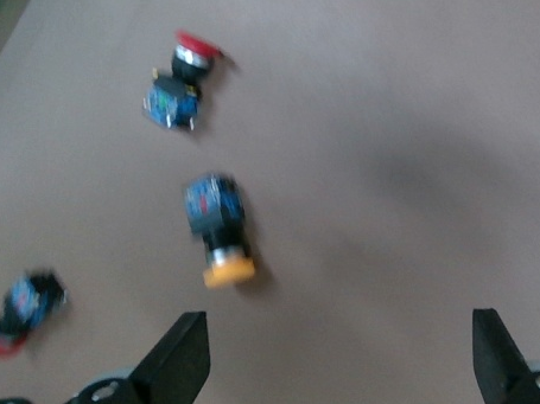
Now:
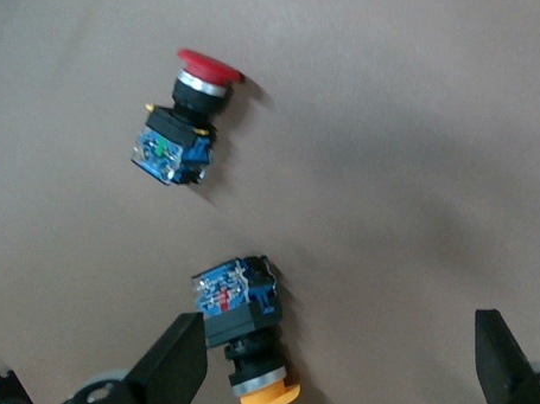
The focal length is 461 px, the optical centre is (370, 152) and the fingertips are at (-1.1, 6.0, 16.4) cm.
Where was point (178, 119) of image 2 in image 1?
[175, 81]
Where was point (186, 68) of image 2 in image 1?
[181, 43]
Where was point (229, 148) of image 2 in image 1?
[212, 106]
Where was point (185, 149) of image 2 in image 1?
[180, 105]
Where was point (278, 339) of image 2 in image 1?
[239, 231]
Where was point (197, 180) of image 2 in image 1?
[189, 127]
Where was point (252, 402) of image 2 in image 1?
[219, 267]
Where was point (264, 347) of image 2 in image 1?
[229, 236]
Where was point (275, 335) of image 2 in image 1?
[238, 229]
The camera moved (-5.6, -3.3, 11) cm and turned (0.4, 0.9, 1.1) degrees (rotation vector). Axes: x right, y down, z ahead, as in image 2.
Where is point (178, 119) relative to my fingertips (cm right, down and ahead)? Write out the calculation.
Match in image 1: (175, 81)
Lens distortion: small
Without the rotation = (175, 81) rotated by (-0.4, -0.9, -1.1) degrees = (165, 88)
Parallax in y = 88 − 119 = -31 px
Pixels from centre = 88 − 152 = -64 px
Depth = (focal length × move down − pixels from centre × move ahead) / parallax = (461 × (-3.3) − (-64) × 11) / (-31) = (-1521.3 − (-704)) / (-31) = -817.3 / (-31) = 26.4 cm
Right of the camera = (x − centre x) × depth / focal length = (178 − 370) × 26.4 / 461 = -11.0 cm
Down from the camera = (y − centre y) × depth / focal length = (119 − 152) × 26.4 / 461 = -1.9 cm
From the fingertips = (right, down, depth) − fingertips = (-11.0, -1.9, 26.4) − (-1.1, 6.0, 16.4) = (-9.9, -7.9, 10.0) cm
Between the fingers? no
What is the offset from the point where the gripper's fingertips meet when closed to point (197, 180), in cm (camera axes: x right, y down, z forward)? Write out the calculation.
Match in image 1: (189, 127)
Lens distortion: small
Without the rotation = (189, 127) rotated by (-0.4, -0.9, -1.1) degrees = (180, 134)
Parallax in y = 134 − 180 = -46 px
Pixels from centre = 134 − 152 = -18 px
Depth = (focal length × move down − pixels from centre × move ahead) / parallax = (461 × (-3.3) − (-18) × 11) / (-46) = (-1521.3 − (-198)) / (-46) = -1323.3 / (-46) = 28.8 cm
Right of the camera = (x − centre x) × depth / focal length = (197 − 370) × 28.8 / 461 = -10.8 cm
Down from the camera = (y − centre y) × depth / focal length = (180 − 152) × 28.8 / 461 = 1.7 cm
From the fingertips = (right, down, depth) − fingertips = (-10.8, 1.7, 28.8) − (-1.1, 6.0, 16.4) = (-9.7, -4.3, 12.4) cm
Between the fingers? no
